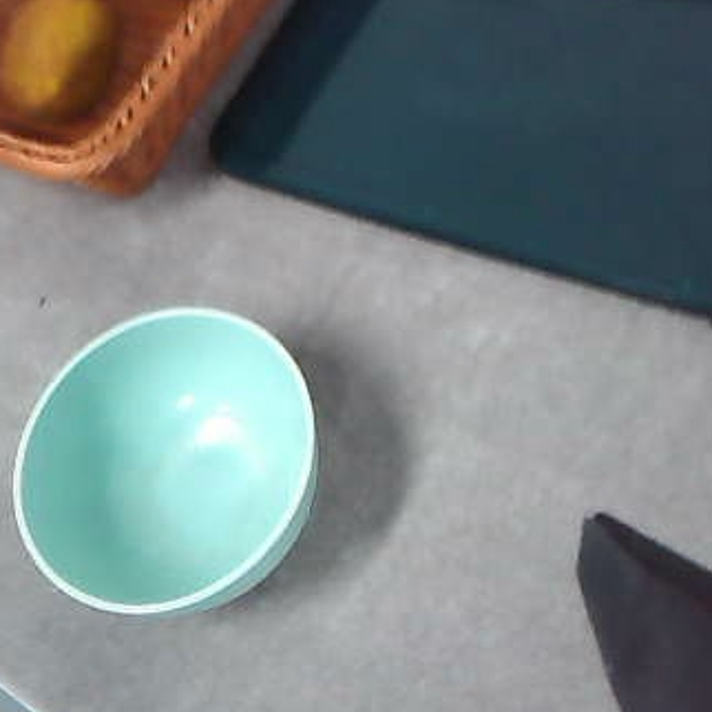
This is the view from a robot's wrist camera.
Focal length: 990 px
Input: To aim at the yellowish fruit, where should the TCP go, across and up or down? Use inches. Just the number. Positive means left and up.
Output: (3.2, 0.4)
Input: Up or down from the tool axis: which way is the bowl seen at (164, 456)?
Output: down
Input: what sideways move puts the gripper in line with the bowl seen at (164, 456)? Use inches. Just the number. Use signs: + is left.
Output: 0.8
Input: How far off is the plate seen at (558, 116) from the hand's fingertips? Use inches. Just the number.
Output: 14.7
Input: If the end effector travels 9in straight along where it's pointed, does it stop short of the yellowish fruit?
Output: Yes
